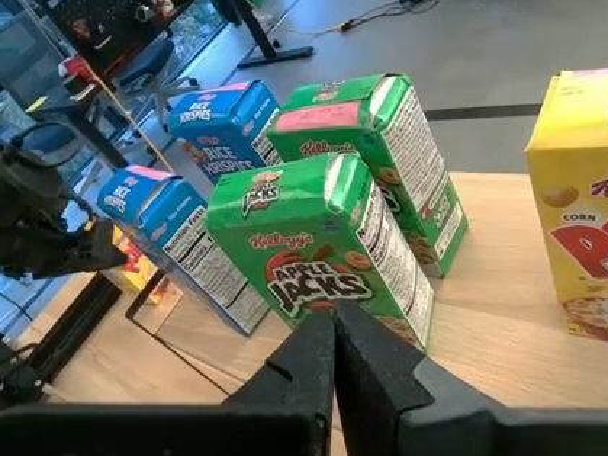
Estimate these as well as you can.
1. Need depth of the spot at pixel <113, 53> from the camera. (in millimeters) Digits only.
2176
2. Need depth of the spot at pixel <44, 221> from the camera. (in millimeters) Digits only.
502
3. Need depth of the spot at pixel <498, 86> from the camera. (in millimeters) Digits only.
2028
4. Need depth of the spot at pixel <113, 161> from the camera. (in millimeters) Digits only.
2726
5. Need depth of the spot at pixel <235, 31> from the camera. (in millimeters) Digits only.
4066
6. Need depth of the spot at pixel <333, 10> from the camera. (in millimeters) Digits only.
3496
